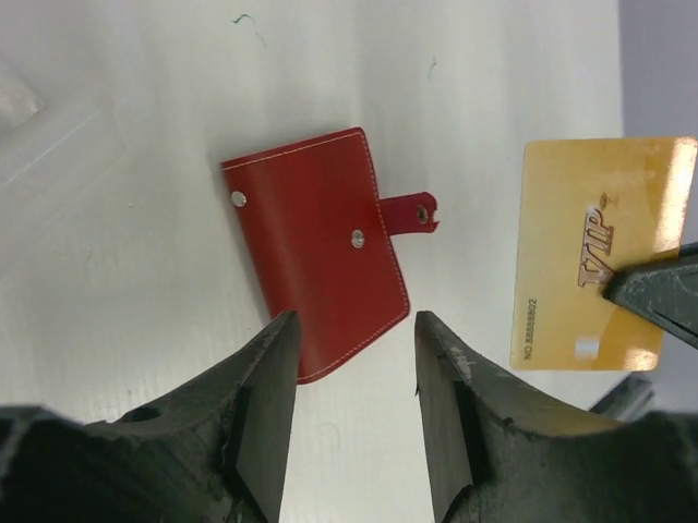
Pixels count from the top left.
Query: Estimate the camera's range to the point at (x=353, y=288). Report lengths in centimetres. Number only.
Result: 23.0
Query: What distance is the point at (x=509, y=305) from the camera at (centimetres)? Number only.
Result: 36.6
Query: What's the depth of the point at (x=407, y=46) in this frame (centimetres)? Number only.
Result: 28.2
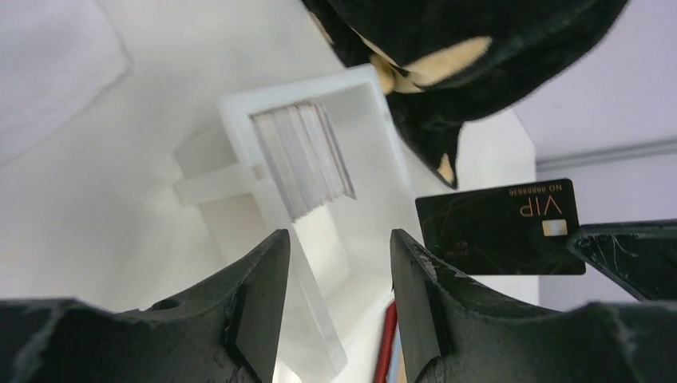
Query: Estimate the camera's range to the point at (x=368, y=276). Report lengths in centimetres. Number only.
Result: 28.8
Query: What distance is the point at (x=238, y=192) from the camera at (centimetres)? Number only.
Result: 15.6
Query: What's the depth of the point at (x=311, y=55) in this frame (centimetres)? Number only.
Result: 29.4
